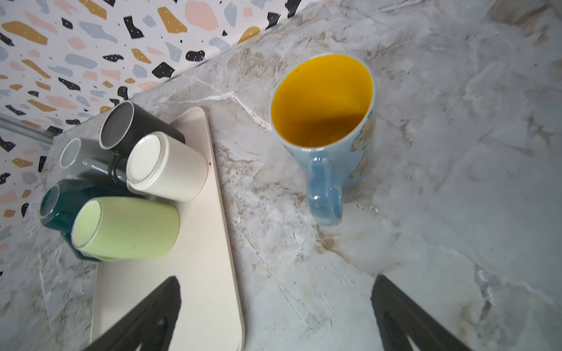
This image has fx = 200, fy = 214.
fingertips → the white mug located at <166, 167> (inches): 9.1
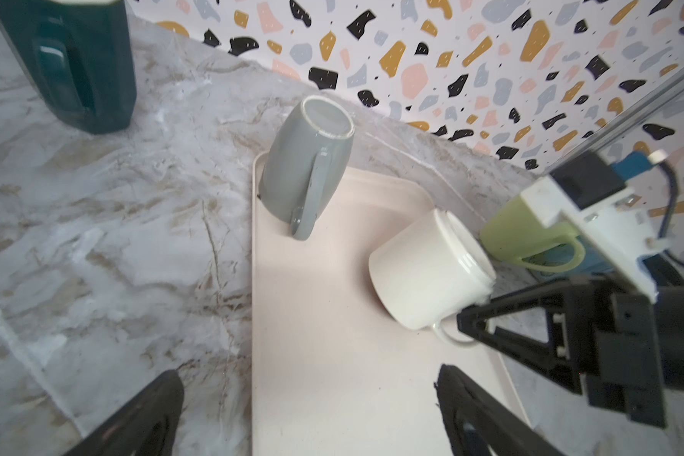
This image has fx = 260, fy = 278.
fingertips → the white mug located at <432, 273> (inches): 6.1
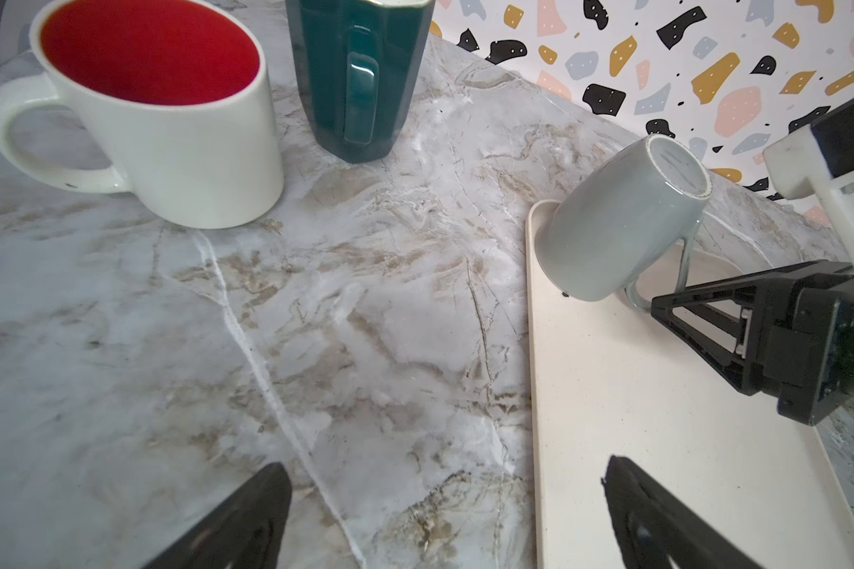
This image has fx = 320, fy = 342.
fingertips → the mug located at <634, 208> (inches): 7.2
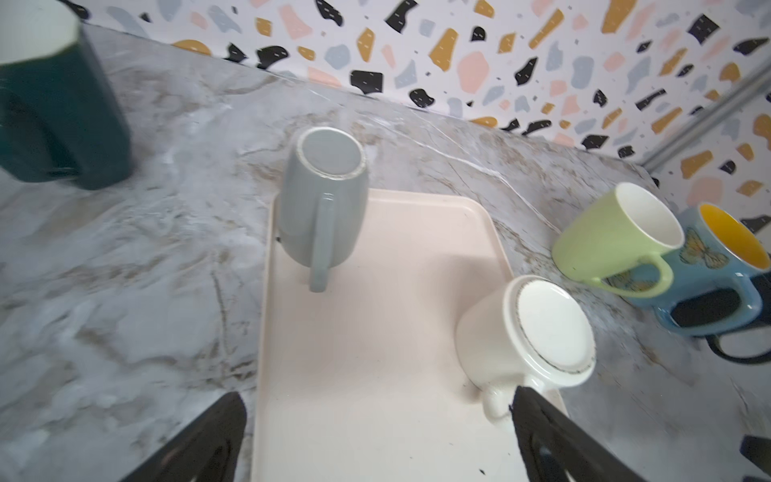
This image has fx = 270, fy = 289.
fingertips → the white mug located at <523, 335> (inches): 5.7
